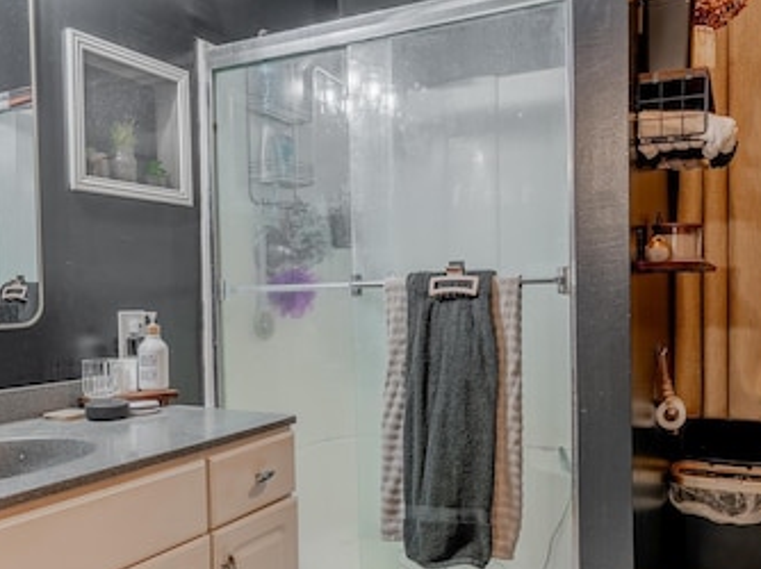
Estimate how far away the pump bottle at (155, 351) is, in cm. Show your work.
Edge pixels: (153, 320), (153, 392)
Physical size: about 19.3 cm
Size in pixels = 392 - 320 = 72 px
Focal length: about 710 px
Distance = focal length * physical size / size in pixels = 710 * 19.3 / 72 = 190.3 cm
